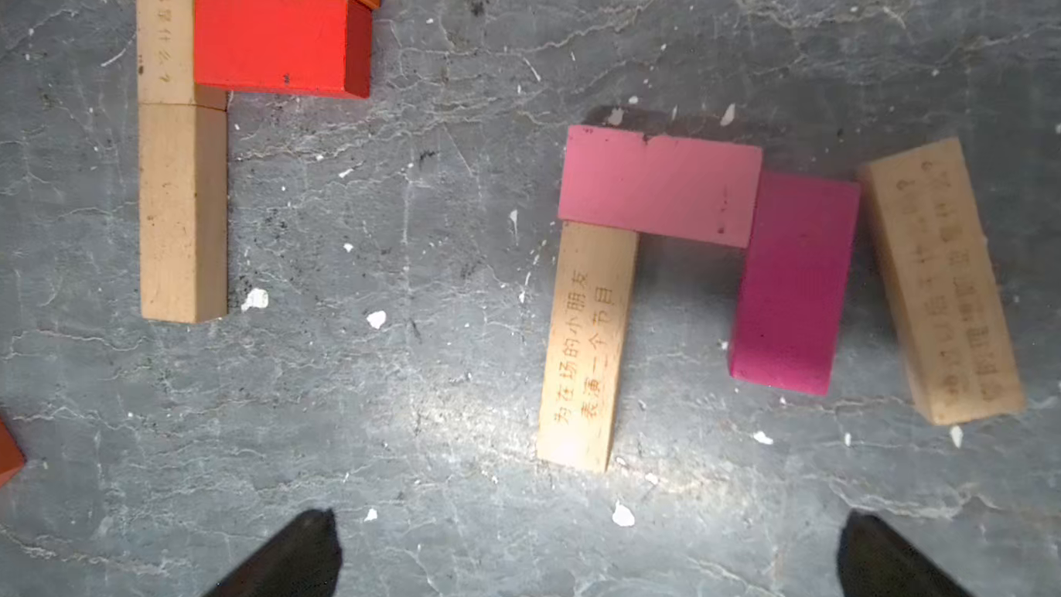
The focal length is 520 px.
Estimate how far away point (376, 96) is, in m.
0.189
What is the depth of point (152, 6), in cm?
18.6
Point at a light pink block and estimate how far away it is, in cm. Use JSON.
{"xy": [667, 186], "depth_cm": 16.0}
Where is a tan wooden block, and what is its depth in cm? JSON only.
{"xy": [915, 186], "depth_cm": 15.0}
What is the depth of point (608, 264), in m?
0.165
